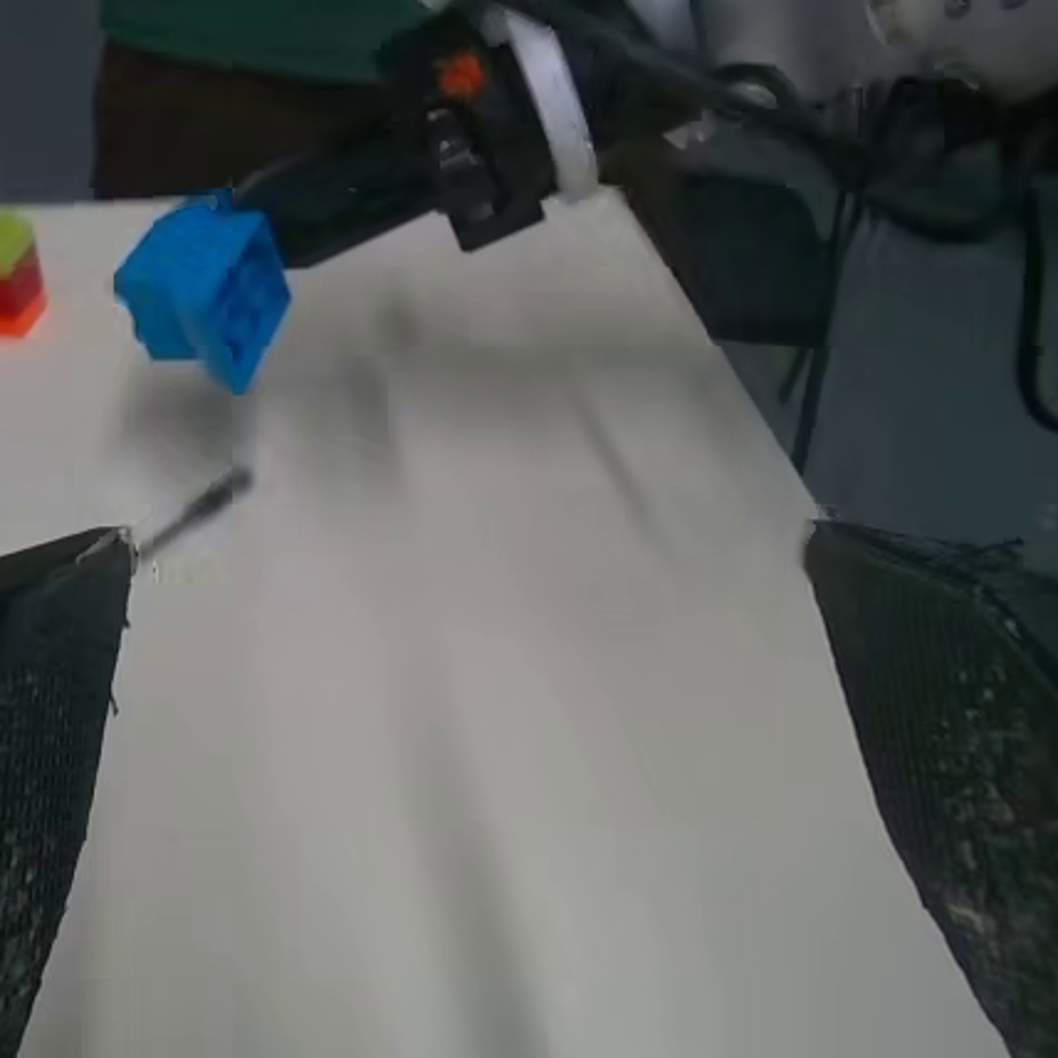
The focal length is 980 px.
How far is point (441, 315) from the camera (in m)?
0.398
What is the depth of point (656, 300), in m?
0.403
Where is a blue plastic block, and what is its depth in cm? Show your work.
Location: (206, 292)
Edge pixels: (172, 360), (236, 210)
Apparent span = sqrt((236 - 172)^2 + (360 - 210)^2) = 163 px
True span: about 5.0 cm
Depth = focal length * true span / apparent span = 980 * 5.0 / 163 = 30.1 cm
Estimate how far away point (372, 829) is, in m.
0.217
